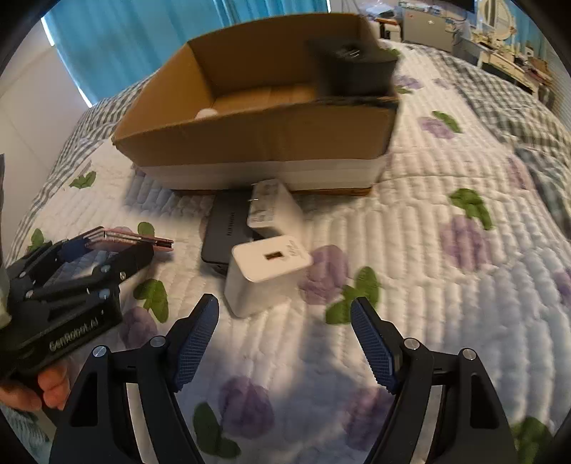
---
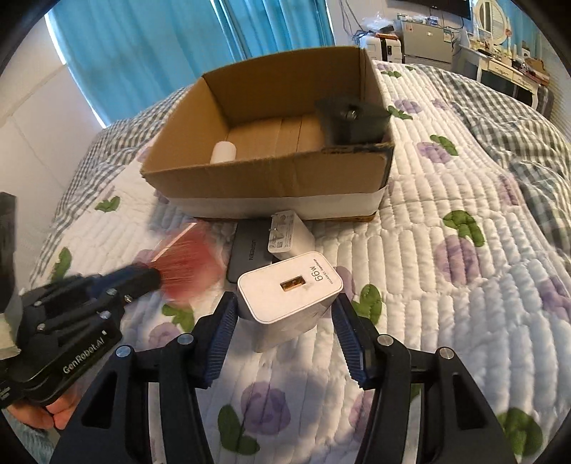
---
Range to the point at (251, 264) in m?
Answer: It's 0.192 m away.
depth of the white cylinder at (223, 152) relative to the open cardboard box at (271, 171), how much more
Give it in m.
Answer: Roughly 0.113 m farther from the camera.
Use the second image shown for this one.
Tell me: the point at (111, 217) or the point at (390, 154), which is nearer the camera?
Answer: The point at (390, 154) is nearer the lens.
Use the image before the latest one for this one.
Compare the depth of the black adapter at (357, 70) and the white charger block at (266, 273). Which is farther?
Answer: The white charger block sits farther back.
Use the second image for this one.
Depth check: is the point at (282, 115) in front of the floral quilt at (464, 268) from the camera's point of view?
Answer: No
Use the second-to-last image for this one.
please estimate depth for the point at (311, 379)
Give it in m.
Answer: It's about 0.125 m away.
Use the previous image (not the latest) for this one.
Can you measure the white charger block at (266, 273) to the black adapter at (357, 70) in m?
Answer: Estimated: 0.119 m.
